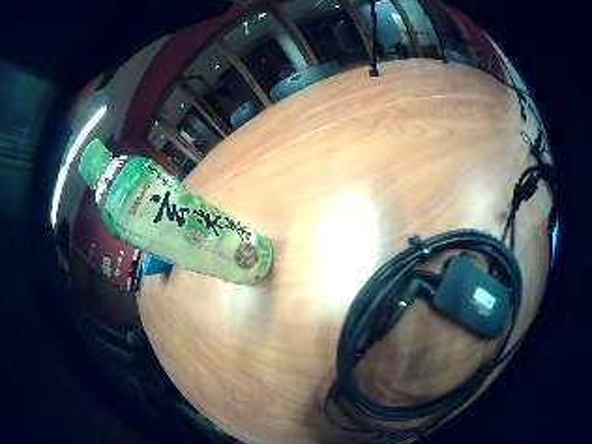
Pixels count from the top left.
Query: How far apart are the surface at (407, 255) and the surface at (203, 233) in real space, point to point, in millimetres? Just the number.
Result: 138
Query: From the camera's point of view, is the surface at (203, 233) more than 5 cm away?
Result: yes
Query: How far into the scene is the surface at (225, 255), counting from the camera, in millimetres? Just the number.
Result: 107
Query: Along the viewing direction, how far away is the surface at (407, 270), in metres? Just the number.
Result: 0.068
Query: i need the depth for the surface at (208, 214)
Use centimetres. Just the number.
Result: 9.9
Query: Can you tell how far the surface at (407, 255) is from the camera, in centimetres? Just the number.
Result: 7.3
